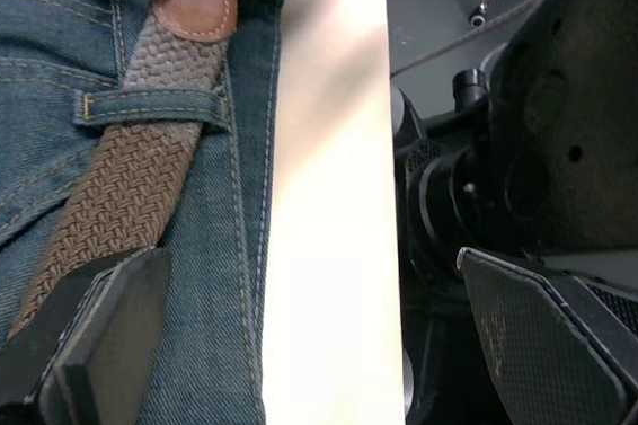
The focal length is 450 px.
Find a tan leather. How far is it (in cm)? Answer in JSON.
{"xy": [195, 8], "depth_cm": 14.4}
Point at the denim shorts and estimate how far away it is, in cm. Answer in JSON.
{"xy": [25, 42], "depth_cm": 12.7}
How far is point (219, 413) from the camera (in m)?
0.101
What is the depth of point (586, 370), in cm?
6.1
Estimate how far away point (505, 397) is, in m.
0.082
